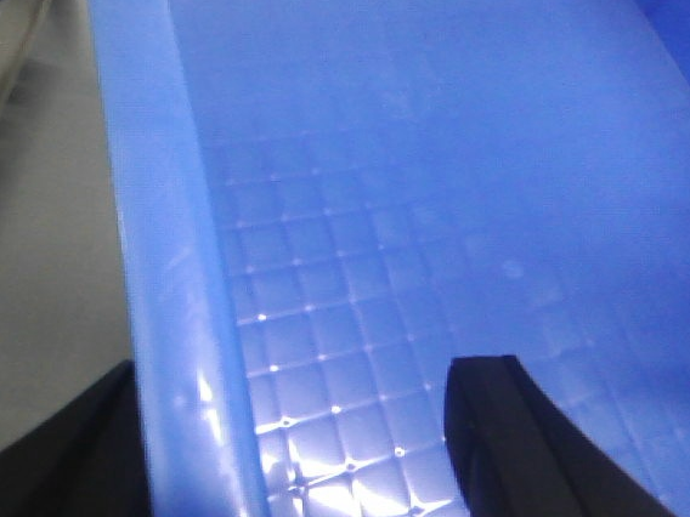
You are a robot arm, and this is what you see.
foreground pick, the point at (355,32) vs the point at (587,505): point at (587,505)
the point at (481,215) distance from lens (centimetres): 27.8
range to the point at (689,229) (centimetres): 32.4
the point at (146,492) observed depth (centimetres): 9.2
